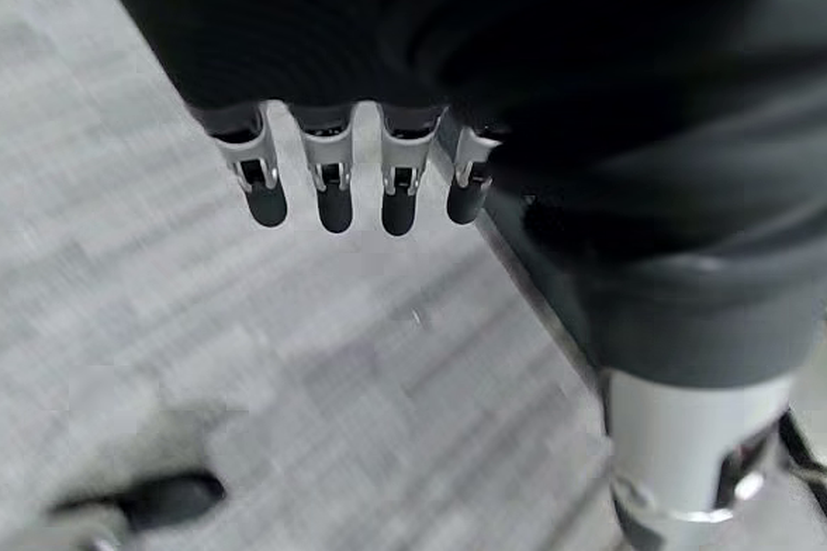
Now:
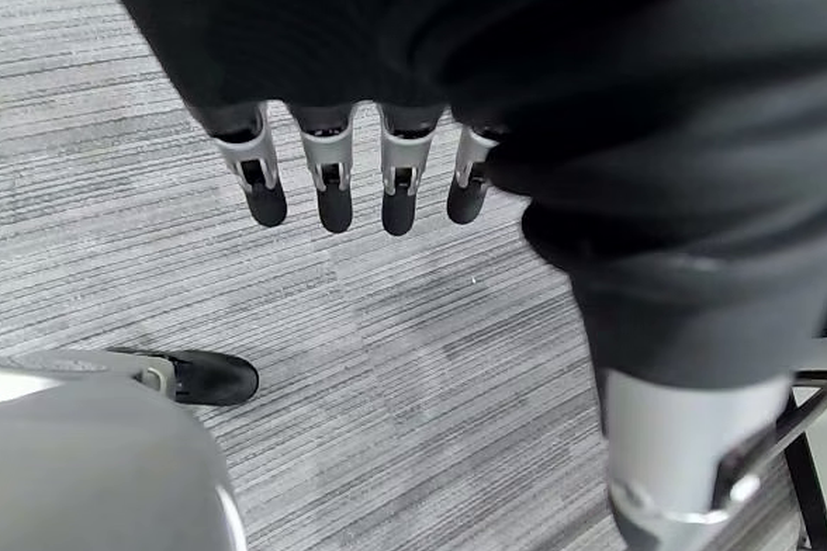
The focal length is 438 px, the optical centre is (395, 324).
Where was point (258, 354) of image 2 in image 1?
[215, 458]
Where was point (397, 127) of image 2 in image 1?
on the gripper
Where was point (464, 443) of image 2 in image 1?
[449, 479]
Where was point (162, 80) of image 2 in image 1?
[39, 208]
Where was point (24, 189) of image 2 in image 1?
out of view
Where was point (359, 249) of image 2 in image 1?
[293, 318]
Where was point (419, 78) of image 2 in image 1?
on the gripper
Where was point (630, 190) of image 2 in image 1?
on the gripper
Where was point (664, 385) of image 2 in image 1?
on the gripper
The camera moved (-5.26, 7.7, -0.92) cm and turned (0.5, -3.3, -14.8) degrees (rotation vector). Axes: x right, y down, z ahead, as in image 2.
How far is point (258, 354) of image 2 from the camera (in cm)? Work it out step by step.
In image 1: (215, 458)
Lens distortion: small
Corrected for the turn = (215, 458) rotated by (-0.5, 3.3, 14.8) degrees = (215, 413)
Shift in y = 413 - 354 = 59 px
Pixels from centre = 413 - 324 = 89 px
Depth = (focal length * move down - pixels from centre * move ahead) / shift = (438 * 7.7 - 89 * (-0.92)) / 59 = (3372.6 - (-81.88)) / 59 = 3454.48 / 59 = 58.6 cm
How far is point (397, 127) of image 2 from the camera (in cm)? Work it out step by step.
In image 1: it moves with the camera, so can't triangulate
Estimated depth ≈ 11.6 cm
